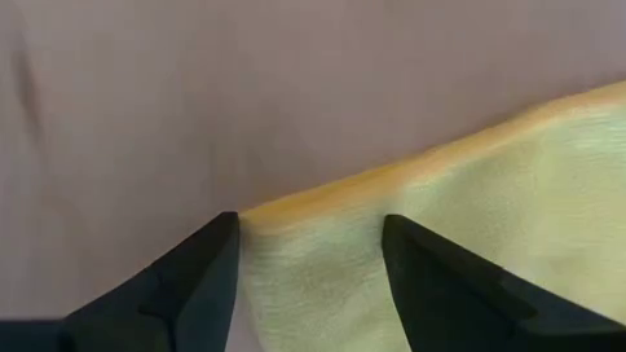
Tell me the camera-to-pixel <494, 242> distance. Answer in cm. about 12.5 cm
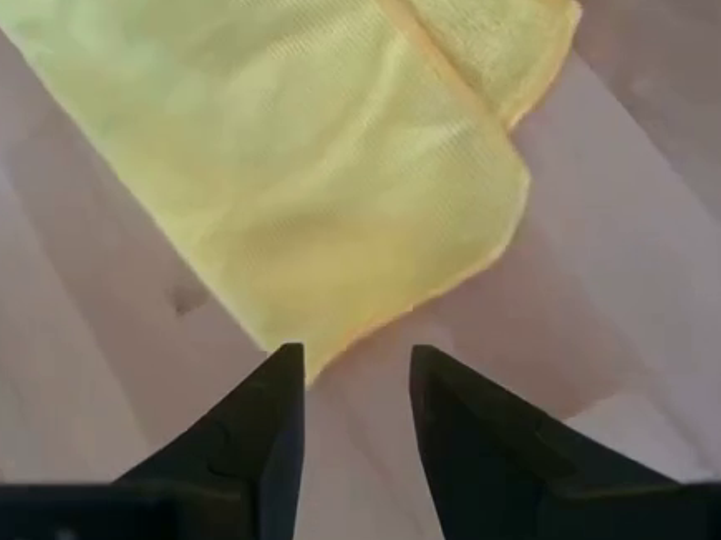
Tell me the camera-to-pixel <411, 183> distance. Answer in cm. about 20.0 cm
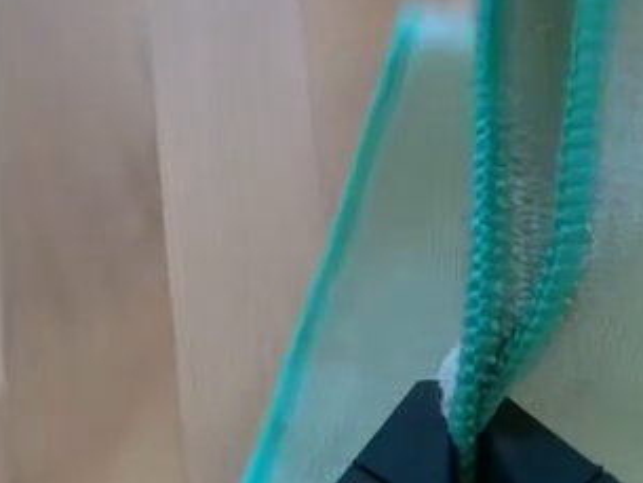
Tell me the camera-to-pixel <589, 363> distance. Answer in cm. about 18.0 cm
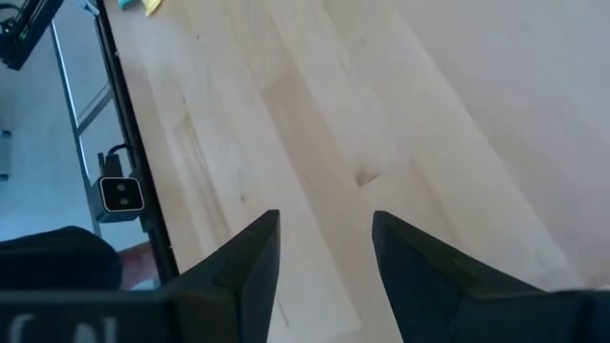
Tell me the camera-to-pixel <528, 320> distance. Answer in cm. about 4.3 cm
